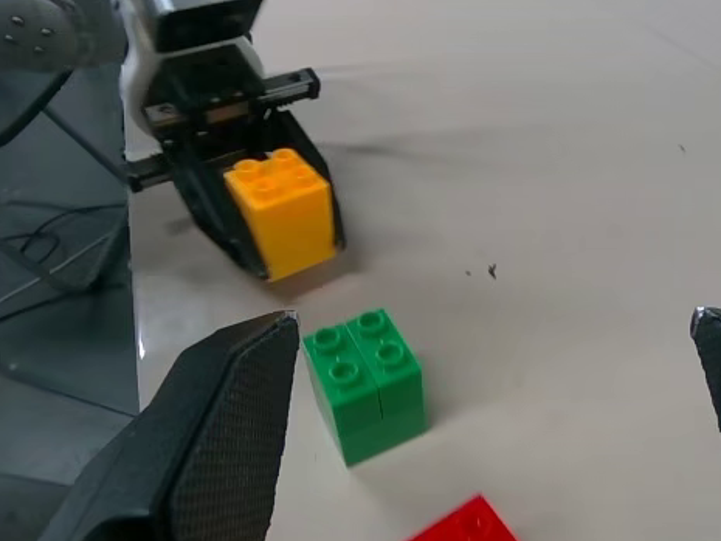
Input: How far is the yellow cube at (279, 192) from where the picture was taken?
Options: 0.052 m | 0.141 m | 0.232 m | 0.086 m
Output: 0.232 m
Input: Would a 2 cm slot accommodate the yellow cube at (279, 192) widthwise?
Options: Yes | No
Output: No
